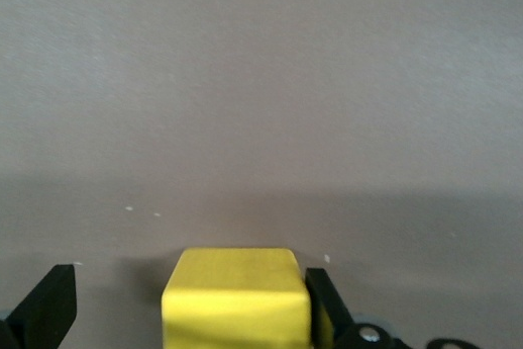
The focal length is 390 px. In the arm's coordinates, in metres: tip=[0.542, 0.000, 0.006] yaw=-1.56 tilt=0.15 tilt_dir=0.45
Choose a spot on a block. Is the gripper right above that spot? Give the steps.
Block: pixel (235, 306)
Where the gripper would land: (193, 277)
Gap right in the image ~ 0.018 m
Gap up in the image ~ 0.004 m
Image right, in the arm's axes = (cos(yaw), sin(yaw)) = (cos(-1.56), sin(-1.56)) = (0.011, -1.000)
Image up, in the arm's axes = (-sin(yaw), cos(yaw)) = (1.000, 0.011)
Move = gap right * image right + gap up * image up = 0.018 * (0.011, -1.000) + 0.004 * (1.000, 0.011) = (0.004, -0.018) m
Target = tip + move = (0.542, 0.000) + (0.004, -0.018) = (0.546, -0.018) m
Length of the move = sqrt(0.004**2 + (-0.018)**2) = 0.018 m
Lined up (within 0.02 m)? 0.018 < 0.02, so yes
